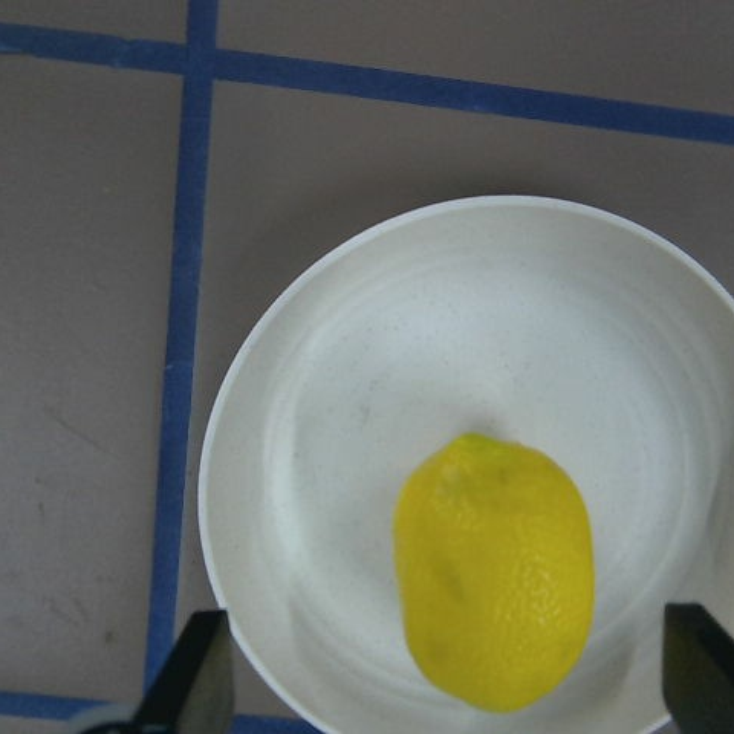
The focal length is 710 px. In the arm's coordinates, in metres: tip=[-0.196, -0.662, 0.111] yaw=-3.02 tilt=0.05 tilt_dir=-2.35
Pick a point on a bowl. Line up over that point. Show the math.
Bowl: at (545, 324)
Spot straight below the gripper: (425, 556)
Error right in the image ≈ 0.047 m
Error up in the image ≈ 0.065 m
Image right, in the arm's axes = (cos(yaw), sin(yaw)) = (cos(-3.02), sin(-3.02)) = (-0.993, -0.121)
Image up, in the arm's axes = (-sin(yaw), cos(yaw)) = (0.121, -0.993)
Move = error right × image right + error up × image up = 0.047 × (-0.993, -0.121) + 0.065 × (0.121, -0.993) = (-0.039, -0.070) m
Target = tip + move = (-0.196, -0.662) + (-0.039, -0.070) = (-0.235, -0.732) m
Distance to move = √((-0.039)² + (-0.070)²) = 0.080 m
Lined up before moving (within 0.02 m)? 0.080 ≥ 0.02, so no
